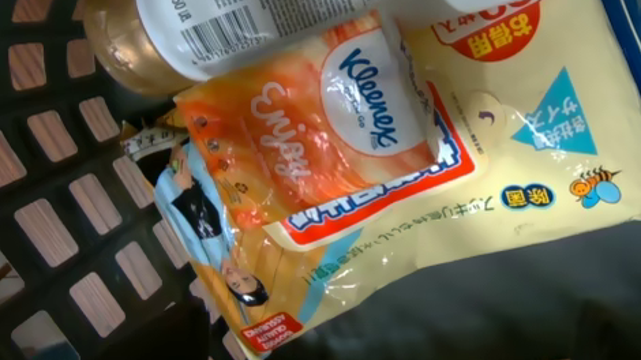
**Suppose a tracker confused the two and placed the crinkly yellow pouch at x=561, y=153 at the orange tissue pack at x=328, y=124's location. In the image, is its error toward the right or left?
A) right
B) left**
B

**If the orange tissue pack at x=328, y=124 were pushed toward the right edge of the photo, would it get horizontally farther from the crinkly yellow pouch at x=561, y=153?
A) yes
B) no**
B

